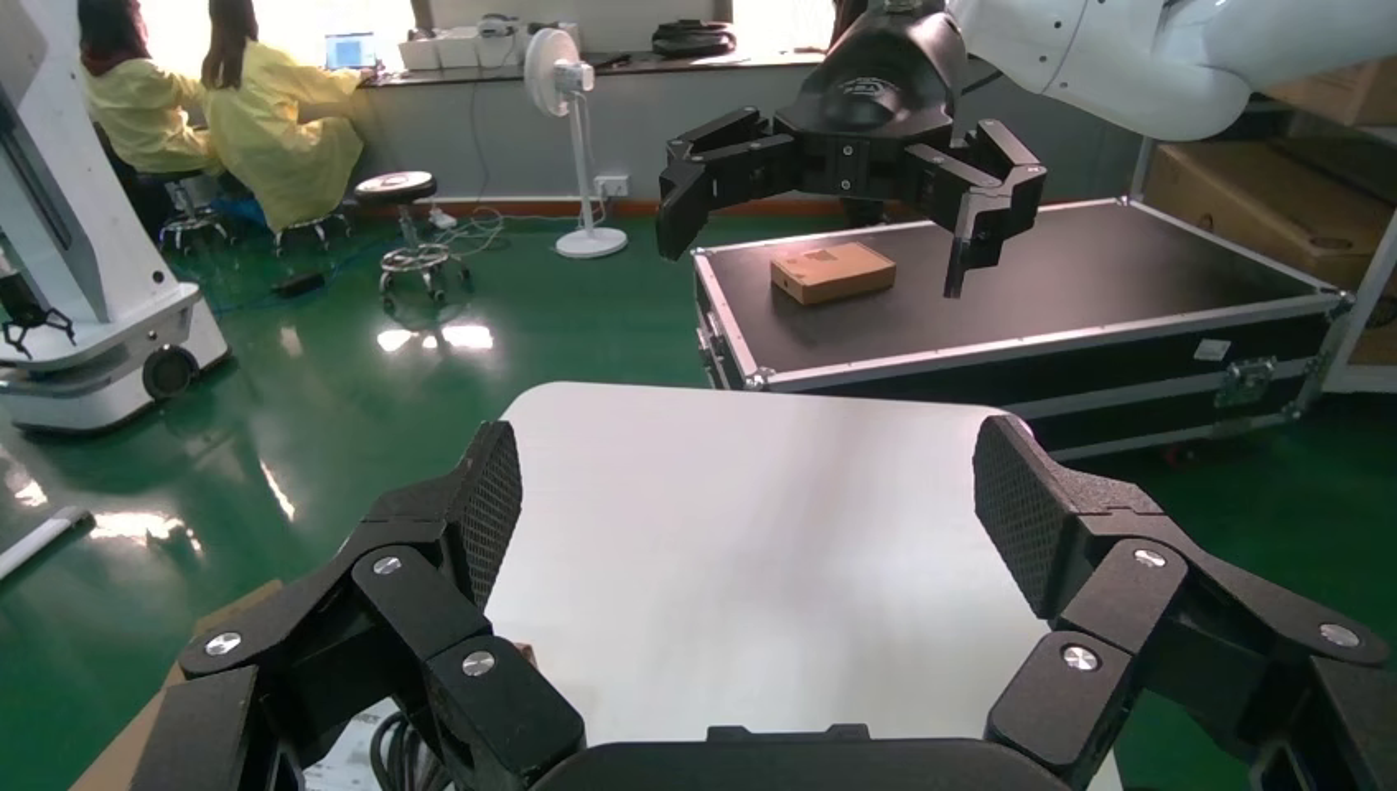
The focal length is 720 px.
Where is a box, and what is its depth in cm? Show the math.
Position in the image: (831, 272)
Endpoints: (774, 286), (890, 260)
Size in the image = sqrt((890 - 774)**2 + (286 - 260)**2) = 119 px
Real size ~ 28.8 cm
Depth = focal length * real size / size in the image = 720 * 28.8 / 119 = 174.3 cm
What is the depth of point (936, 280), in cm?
174.3
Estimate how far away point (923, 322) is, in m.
1.558
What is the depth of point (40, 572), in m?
1.825
